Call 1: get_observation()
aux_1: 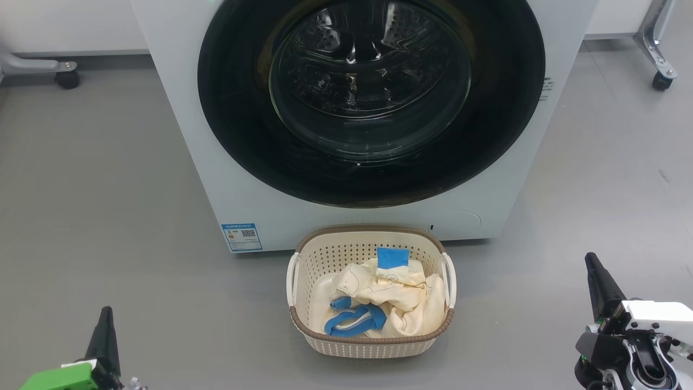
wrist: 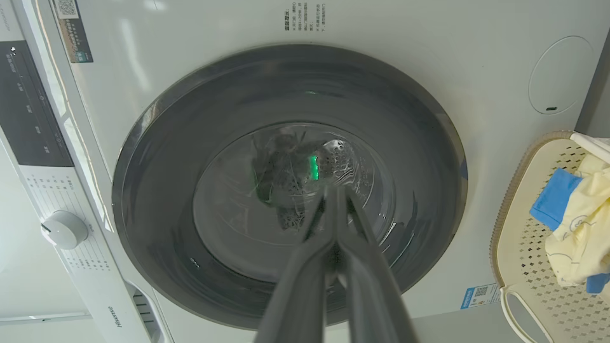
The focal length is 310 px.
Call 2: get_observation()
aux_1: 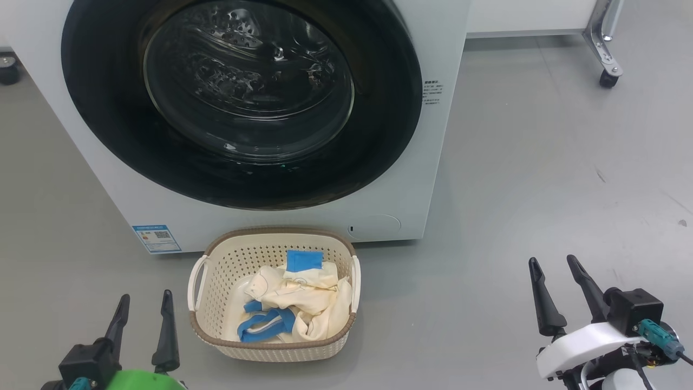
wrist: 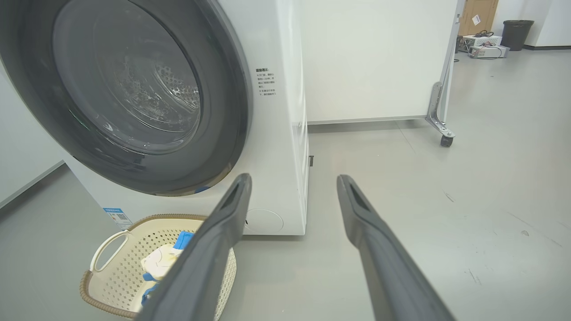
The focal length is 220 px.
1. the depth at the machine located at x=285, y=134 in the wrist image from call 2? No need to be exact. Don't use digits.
thirty-nine centimetres
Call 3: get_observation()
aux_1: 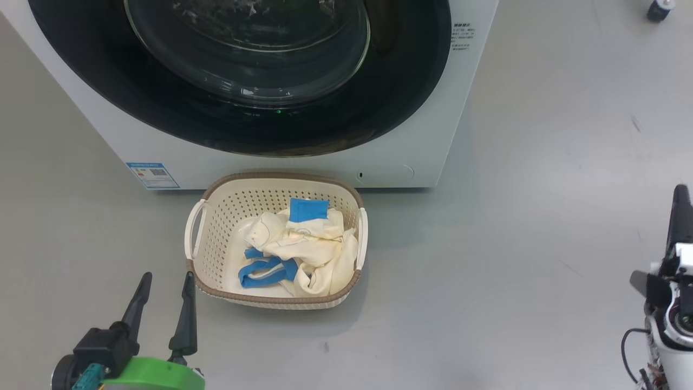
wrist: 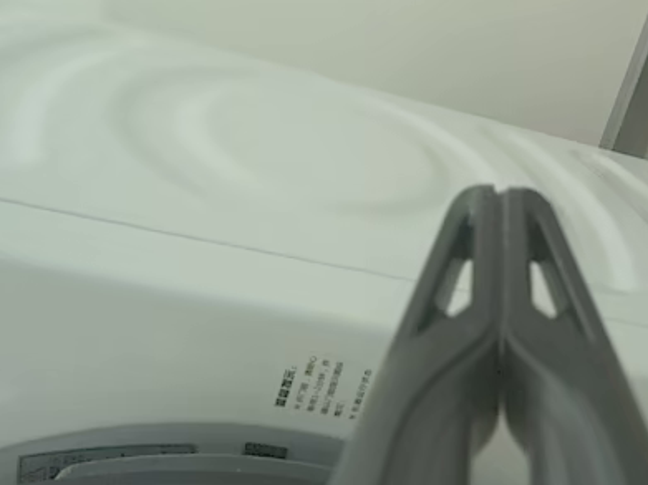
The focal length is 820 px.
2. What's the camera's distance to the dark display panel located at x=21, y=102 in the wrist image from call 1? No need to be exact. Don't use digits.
thirty-four centimetres
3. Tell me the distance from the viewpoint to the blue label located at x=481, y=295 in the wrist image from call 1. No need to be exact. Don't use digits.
fifty-seven centimetres
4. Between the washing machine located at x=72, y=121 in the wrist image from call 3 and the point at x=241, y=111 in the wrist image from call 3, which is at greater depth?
the point at x=241, y=111 in the wrist image from call 3
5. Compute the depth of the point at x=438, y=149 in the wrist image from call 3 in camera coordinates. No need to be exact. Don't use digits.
sixty centimetres
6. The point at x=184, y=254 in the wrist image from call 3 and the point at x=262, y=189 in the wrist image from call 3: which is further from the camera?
the point at x=262, y=189 in the wrist image from call 3
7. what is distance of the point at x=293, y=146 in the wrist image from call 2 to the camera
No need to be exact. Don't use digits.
forty centimetres
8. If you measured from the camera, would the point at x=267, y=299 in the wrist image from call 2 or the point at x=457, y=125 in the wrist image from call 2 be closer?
the point at x=267, y=299 in the wrist image from call 2
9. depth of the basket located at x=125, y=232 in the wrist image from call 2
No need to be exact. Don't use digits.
forty-eight centimetres
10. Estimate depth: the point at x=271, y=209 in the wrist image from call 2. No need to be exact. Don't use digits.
fifty centimetres
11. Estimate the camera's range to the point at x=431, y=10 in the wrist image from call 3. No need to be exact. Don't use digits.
eighty-seven centimetres
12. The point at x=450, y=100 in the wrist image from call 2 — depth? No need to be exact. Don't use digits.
one hundred twenty-two centimetres
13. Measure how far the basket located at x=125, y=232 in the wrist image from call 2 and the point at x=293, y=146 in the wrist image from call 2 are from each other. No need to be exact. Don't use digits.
forty-two centimetres
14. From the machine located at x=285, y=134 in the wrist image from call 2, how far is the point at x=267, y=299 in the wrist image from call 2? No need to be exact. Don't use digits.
thirty-five centimetres
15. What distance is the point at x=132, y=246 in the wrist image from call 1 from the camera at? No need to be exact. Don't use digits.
thirty-nine centimetres
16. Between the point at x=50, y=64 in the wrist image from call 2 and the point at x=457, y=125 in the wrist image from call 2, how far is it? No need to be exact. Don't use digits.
one hundred thirty-three centimetres
